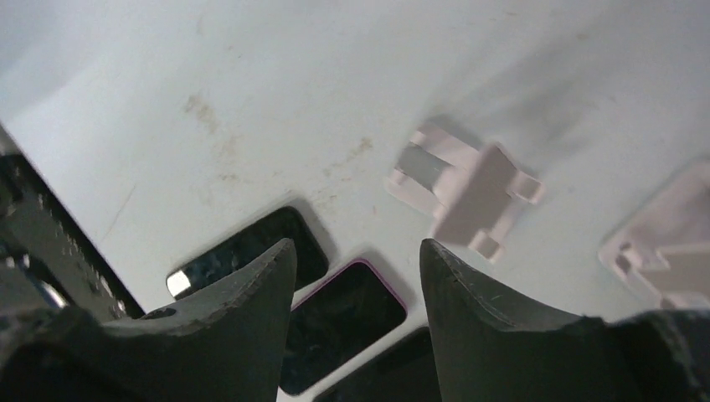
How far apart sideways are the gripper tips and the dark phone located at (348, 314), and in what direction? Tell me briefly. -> Should be 0.8cm left.
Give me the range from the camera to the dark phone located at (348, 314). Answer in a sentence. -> It's roughly 32.2cm from the lens.
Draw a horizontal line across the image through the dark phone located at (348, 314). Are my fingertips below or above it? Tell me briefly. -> In the image, the fingertips are above the dark phone located at (348, 314).
